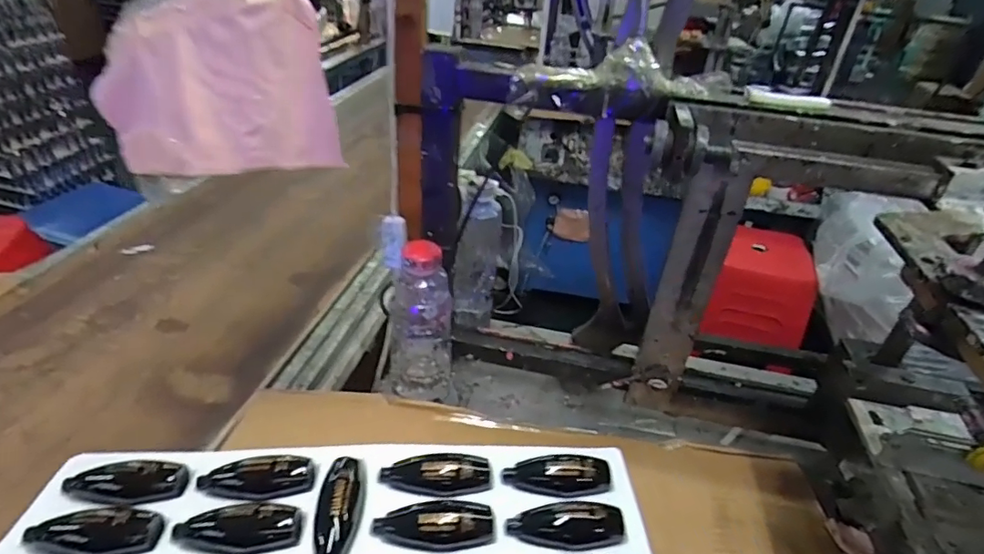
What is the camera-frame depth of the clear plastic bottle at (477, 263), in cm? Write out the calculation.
Edges: (489, 179), (471, 327)
Real span parallel to the image plane ≈ 17.5 cm
Span in the image = √((489 - 471)² + (327 - 179)²) = 149 px
Focal length ≈ 530 px
Distance = focal length × real span / span in the image = 530 × 17.5 / 149 = 62.2 cm
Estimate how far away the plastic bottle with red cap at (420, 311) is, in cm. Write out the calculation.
Edges: (421, 239), (421, 400)
Real span parallel to the image plane ≈ 17.2 cm
Span in the image = 400 - 239 = 161 px
Distance = focal length × real span / span in the image = 530 × 17.2 / 161 = 56.6 cm
